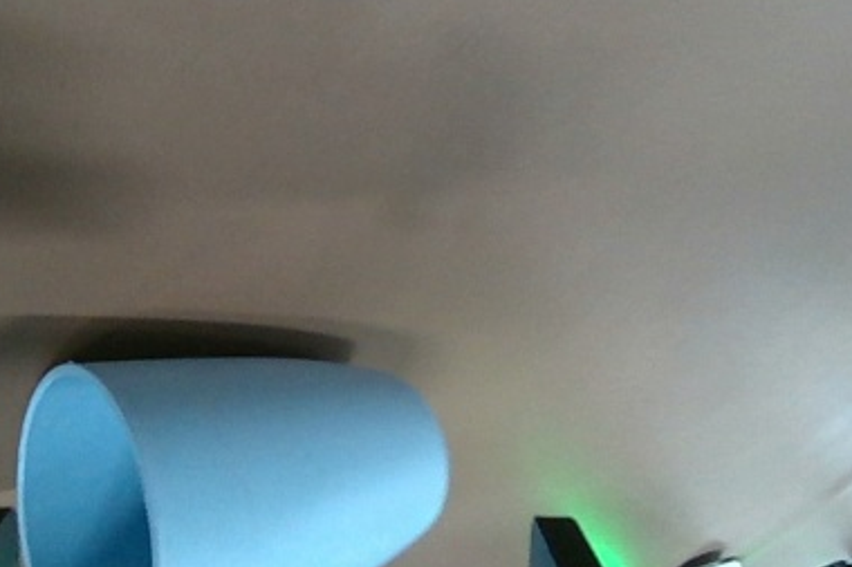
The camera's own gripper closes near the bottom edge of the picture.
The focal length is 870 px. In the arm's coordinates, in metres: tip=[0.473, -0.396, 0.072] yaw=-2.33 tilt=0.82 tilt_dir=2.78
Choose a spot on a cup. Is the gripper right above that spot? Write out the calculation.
Cup: at (223, 516)
Where the gripper would land: (159, 270)
Offset right in the picture: about -0.005 m, ignoring height (the point only appears right of the landing spot because of the viewpoint)
Offset up in the picture: about -0.012 m
Picture right, in the arm's axes = (cos(yaw), sin(yaw)) = (cos(-2.33), sin(-2.33)) = (-0.688, -0.725)
Picture up, in the arm's axes = (-sin(yaw), cos(yaw)) = (0.725, -0.688)
Move = offset right * picture right + offset up * picture up = -0.005 * (-0.688, -0.725) + (-0.012) * (0.725, -0.688) = (-0.005, 0.012) m
Target = tip + move = (0.473, -0.396) + (-0.005, 0.012) = (0.468, -0.384) m
Distance to move = sqrt((-0.005)^2 + 0.012^2) = 0.013 m
Lined up (within 0.02 m)? 0.013 < 0.02, so yes
